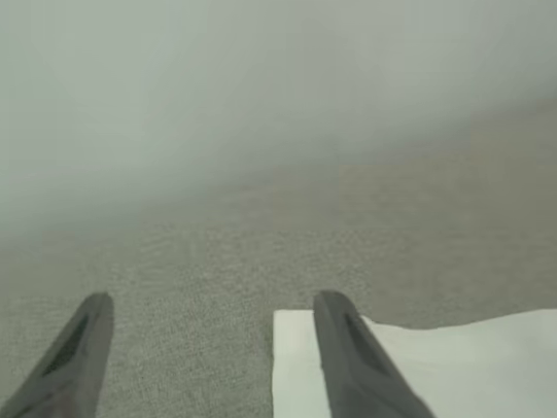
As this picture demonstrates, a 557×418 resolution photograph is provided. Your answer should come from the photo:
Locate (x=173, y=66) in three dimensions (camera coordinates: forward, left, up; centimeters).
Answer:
(35.7, 7.4, 9.8)

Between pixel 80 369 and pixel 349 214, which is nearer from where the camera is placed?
pixel 80 369

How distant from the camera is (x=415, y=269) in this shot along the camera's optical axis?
257mm

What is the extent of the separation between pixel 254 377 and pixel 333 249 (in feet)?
0.30

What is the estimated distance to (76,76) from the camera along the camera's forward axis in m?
0.33

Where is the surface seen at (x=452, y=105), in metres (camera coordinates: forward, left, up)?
(0.506, -0.158, 0.093)

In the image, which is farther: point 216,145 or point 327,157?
point 327,157

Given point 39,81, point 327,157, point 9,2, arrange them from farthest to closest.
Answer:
point 327,157, point 39,81, point 9,2

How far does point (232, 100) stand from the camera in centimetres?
39.4

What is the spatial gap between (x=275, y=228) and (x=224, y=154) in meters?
0.16

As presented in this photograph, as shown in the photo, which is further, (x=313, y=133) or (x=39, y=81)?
(x=313, y=133)

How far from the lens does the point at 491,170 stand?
1.095 feet

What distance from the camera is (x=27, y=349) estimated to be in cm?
20.6

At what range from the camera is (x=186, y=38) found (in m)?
0.35

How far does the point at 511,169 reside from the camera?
0.34 meters

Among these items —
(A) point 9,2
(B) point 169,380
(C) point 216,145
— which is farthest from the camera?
(C) point 216,145

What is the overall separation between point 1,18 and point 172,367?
23.2 cm

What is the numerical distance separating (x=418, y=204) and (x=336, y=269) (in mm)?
77

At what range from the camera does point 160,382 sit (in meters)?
0.19

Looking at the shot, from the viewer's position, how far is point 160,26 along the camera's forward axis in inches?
13.26

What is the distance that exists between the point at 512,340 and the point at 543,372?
0.02m

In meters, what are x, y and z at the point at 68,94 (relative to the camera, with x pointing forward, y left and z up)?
(0.333, 0.141, 0.078)

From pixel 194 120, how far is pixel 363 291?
21.0 cm
